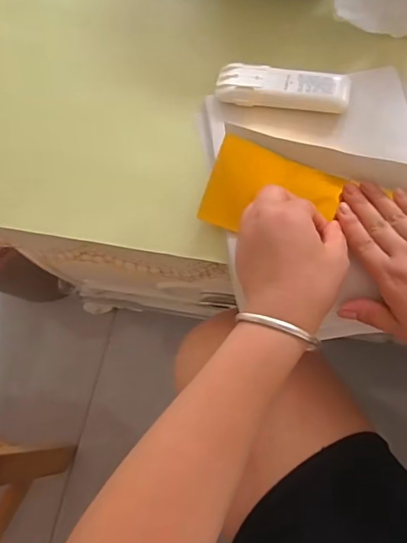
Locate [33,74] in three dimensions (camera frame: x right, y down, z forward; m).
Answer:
(-0.162, -0.204, 0.541)

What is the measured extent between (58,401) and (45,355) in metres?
0.09

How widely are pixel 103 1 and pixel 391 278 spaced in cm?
43.1

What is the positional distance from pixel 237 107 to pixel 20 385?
76.9cm

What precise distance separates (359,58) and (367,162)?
5.32 inches

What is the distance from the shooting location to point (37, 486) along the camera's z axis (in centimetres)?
84.5

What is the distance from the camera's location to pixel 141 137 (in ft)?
1.70

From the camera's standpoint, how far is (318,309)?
332 millimetres

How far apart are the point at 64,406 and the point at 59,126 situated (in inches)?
25.68

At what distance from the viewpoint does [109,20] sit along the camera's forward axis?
54.1 centimetres

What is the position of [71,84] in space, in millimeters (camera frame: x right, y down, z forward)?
(-125, -196, 537)

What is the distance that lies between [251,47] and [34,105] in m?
0.23

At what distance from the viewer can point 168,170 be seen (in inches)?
19.82

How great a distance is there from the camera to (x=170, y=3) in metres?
0.54

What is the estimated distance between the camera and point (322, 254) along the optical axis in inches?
13.28

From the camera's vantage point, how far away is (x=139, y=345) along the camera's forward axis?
984 mm

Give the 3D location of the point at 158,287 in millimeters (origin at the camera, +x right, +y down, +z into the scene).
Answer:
(-49, 19, 704)

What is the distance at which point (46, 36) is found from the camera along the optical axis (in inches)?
21.60
